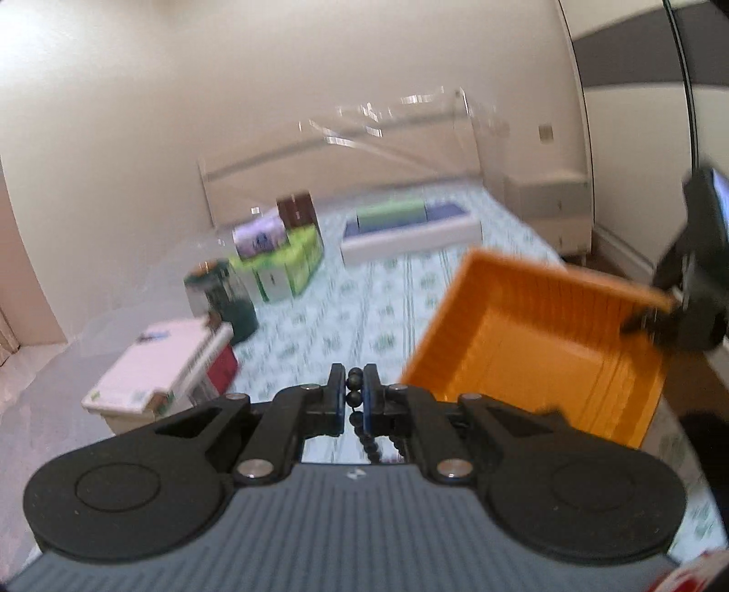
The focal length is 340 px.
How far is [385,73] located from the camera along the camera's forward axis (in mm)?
1500

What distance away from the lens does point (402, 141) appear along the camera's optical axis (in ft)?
5.222

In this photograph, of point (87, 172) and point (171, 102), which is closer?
point (87, 172)

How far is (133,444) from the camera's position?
0.059 metres

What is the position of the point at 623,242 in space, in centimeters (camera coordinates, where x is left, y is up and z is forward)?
(-137.4, 24.2, 133.0)

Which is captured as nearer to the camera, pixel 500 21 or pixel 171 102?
pixel 500 21

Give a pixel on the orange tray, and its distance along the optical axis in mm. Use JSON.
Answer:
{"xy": [538, 345], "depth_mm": 356}

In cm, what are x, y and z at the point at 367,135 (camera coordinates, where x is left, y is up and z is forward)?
(-6.3, 78.4, 160.9)

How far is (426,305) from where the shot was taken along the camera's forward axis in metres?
0.605

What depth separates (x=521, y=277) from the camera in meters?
0.368

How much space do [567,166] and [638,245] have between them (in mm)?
626

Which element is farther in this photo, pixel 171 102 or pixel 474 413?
pixel 171 102

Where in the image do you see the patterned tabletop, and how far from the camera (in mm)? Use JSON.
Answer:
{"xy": [364, 291], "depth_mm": 702}

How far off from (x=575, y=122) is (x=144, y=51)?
2434mm

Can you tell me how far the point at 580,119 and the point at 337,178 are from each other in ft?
4.700

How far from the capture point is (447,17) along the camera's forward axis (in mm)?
1310

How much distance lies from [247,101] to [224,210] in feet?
2.156

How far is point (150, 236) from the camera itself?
4.562 feet

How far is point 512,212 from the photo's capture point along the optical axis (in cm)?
158.2
